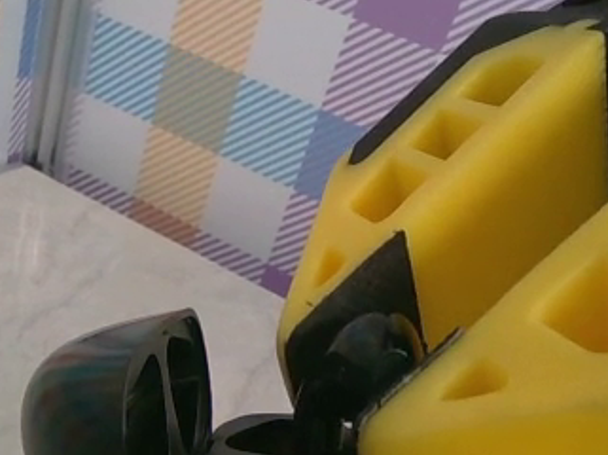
What depth does the camera see point <139, 78> at? Tell me briefly. Maybe 31.7 inches.
Give me the range from the camera to point <572, 385>. Tell me briefly. Approximately 2.6 inches.
Which is the far one, point <309, 370> or point <205, 152>? Tell me briefly. Point <205, 152>, by depth.
Which has the larger distance to the camera, point <355, 281> or point <125, 36>? Tell me briefly. Farther: point <125, 36>
